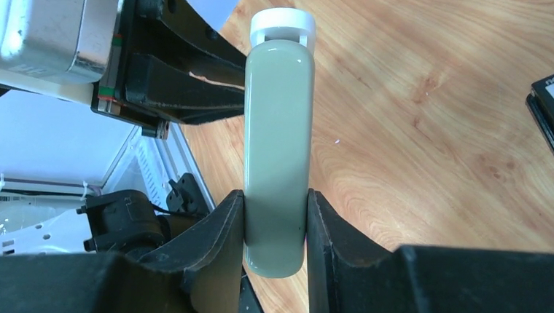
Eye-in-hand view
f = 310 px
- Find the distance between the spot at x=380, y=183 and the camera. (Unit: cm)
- 29.1 cm.
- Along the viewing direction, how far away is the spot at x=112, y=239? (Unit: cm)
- Maybe 30.9 cm.
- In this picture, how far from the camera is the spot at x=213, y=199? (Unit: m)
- Close to 0.442 m.
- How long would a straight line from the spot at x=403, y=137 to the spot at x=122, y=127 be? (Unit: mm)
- Looks like 540 mm.
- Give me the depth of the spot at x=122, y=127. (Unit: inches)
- I'd say 24.4 in.
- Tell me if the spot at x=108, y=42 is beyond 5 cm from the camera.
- Yes.
